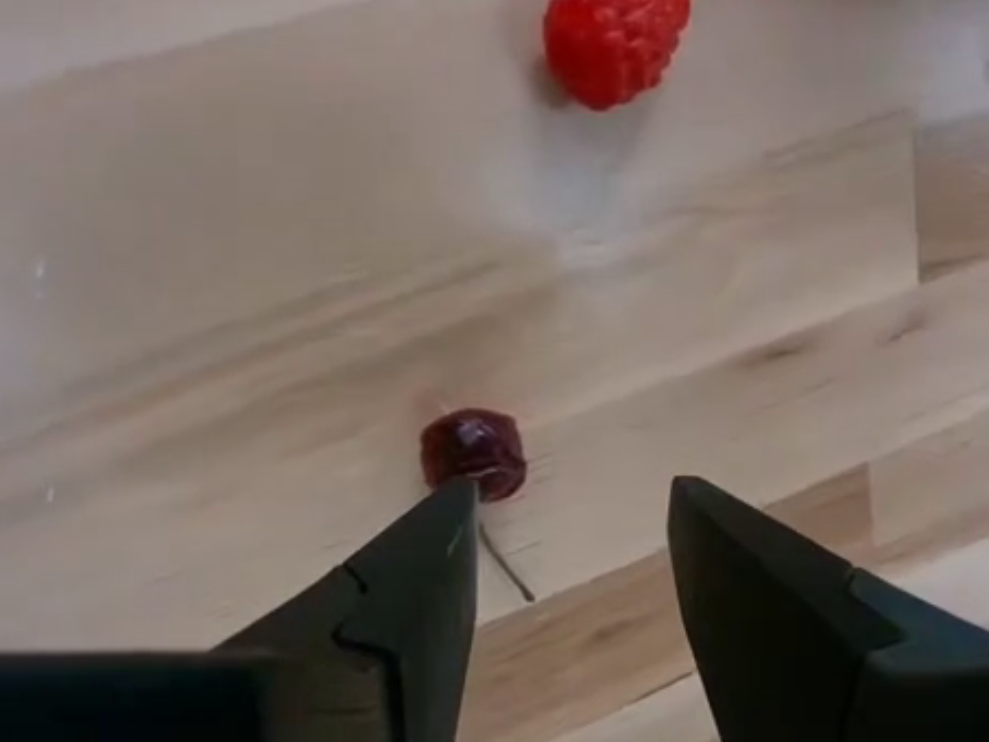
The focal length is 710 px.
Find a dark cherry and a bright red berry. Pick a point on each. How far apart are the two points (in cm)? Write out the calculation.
Dark cherry: at (470, 441), depth: about 13.7 cm
Bright red berry: at (612, 31), depth: about 12.1 cm
Difference across the image: about 7.6 cm
Depth difference = 13.7 - 12.1 = 1.6 cm
Total distance = sqrt(difference across the image^2 + depth difference^2) = sqrt(7.6^2 + 1.6^2) = 7.8 cm
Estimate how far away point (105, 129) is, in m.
0.12
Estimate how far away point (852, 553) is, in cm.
19.8
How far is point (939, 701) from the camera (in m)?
0.05
